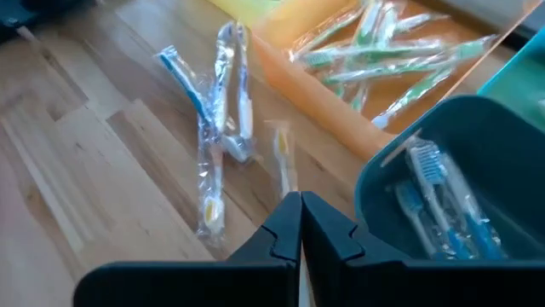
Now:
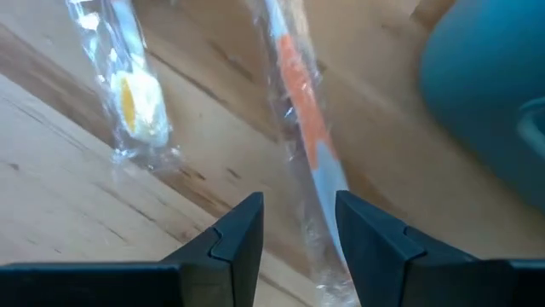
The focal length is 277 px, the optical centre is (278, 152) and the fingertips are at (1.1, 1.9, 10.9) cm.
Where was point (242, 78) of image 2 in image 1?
[262, 208]
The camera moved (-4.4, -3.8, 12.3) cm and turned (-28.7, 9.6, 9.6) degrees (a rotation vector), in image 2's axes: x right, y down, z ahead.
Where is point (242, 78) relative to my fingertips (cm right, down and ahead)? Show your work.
Match in image 1: (262, 208)
Lens distortion: small
Corrected for the turn = (262, 208) rotated by (28.7, -9.6, -9.6) degrees = (211, 72)
Parallax in x = 211 − 242 = -31 px
Pixels from centre = 211 − 278 = -67 px
Depth = (focal length × move right − pixels from centre × move ahead) ÷ parallax = (277 × (-4.4) − (-67) × 12.3) ÷ (-31) = (-1218.8 − (-824.1)) ÷ (-31) = -394.7 ÷ (-31) = 12.7 cm
Right of the camera = (x − centre x) × depth ÷ focal length = (242 − 278) × 12.7 ÷ 277 = -1.7 cm
Down from the camera = (y − centre y) × depth ÷ focal length = (78 − 152) × 12.7 ÷ 277 = -3.4 cm
Offset = (right, down, depth) − fingertips = (-1.7, -3.4, 12.7) − (1.1, 1.9, 10.9) = (-2.8, -5.3, 1.8) cm
Between the fingers? no
